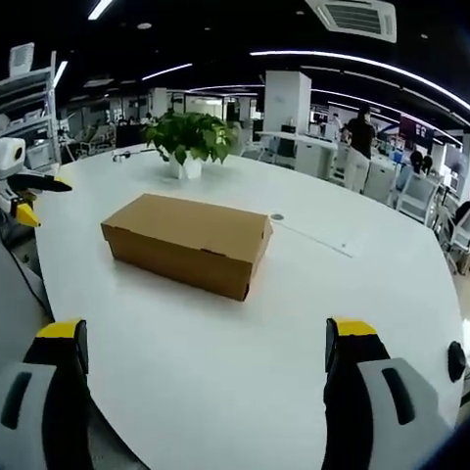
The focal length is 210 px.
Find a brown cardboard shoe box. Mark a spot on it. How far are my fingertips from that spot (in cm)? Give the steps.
Where the fingertips would meet: at (223, 315), depth ≈ 12.8 cm
Brown cardboard shoe box: at (208, 247), depth ≈ 31.1 cm
Ahead = object depth - fingertip depth = 31.1 - 12.8 = 18.3 cm
Right of the fingertips ≈ -0.8 cm
Down from the fingertips ≈ -3.2 cm
Total distance = √(ahead² + right² + down²) = √(18.3² + (-0.8)² + (-3.2)²) = 18.6 cm
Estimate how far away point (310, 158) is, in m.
2.723
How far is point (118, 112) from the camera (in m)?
5.616
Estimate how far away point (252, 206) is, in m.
0.643
